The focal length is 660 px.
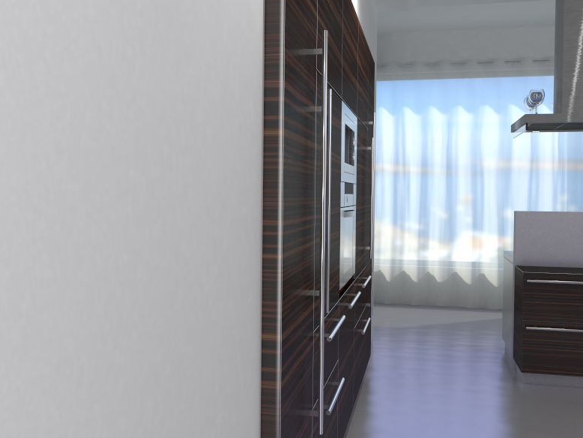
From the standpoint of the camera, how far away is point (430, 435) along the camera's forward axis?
402 centimetres

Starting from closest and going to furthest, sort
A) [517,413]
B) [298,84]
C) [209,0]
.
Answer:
[209,0]
[298,84]
[517,413]

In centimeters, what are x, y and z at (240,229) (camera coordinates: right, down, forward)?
(-13, 3, 173)

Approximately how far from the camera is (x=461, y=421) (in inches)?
169

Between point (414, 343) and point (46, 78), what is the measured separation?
19.6 feet

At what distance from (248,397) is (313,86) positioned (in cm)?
118

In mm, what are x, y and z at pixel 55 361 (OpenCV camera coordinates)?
(-308, 185, 855)

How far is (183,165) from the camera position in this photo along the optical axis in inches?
51.4

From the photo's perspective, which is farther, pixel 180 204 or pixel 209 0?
pixel 209 0

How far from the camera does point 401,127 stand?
8611 mm

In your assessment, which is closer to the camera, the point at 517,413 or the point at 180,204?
the point at 180,204

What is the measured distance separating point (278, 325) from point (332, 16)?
61.1 inches

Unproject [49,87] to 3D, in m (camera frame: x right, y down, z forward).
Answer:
(-0.31, -0.17, 0.83)

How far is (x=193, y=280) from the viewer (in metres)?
1.38

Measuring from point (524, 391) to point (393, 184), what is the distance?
403 centimetres

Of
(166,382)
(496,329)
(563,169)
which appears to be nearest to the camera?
(166,382)

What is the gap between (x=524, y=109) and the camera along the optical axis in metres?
8.27

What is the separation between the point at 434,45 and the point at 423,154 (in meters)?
1.41

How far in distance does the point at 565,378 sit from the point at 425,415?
1420mm

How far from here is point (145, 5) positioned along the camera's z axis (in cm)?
111

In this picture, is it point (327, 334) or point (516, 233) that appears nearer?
point (327, 334)

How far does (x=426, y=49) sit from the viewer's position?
8.57 meters

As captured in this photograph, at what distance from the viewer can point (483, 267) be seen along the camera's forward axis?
27.9 feet
